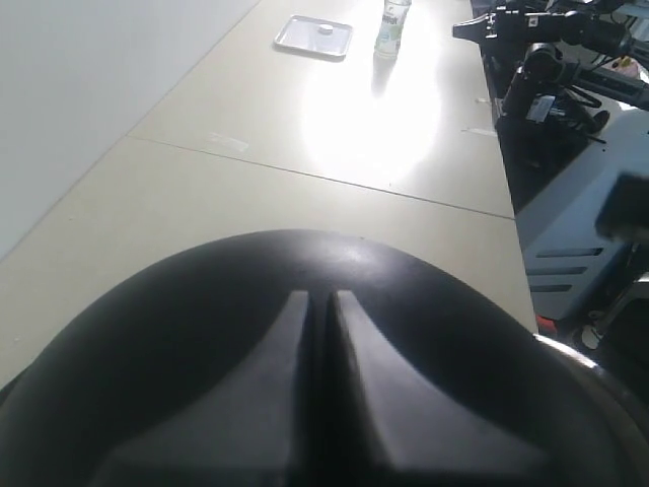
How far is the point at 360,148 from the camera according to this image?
899 millimetres

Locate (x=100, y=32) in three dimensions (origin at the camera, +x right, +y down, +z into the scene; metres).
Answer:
(-0.303, -0.257, 0.691)

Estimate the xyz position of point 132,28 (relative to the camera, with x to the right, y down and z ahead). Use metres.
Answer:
(-0.289, -0.292, 0.767)

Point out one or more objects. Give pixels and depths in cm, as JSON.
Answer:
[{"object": "white tray", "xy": [313, 37], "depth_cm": 126.4}, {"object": "bottle", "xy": [389, 26], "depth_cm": 120.1}]

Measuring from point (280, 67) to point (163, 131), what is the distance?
1.165 feet

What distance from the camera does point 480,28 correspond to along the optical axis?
3.767ft

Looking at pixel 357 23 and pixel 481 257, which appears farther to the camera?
pixel 357 23

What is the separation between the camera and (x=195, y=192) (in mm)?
765

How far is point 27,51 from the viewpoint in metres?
0.566

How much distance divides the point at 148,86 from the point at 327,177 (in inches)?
13.65

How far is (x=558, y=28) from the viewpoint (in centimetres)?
100.1

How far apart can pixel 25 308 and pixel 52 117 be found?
238 millimetres

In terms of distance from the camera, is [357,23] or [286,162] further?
[357,23]

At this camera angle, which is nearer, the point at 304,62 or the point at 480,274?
the point at 480,274

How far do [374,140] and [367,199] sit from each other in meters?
0.179

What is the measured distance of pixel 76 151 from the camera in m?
0.703

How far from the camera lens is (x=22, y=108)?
582 mm

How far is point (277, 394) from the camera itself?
73 mm
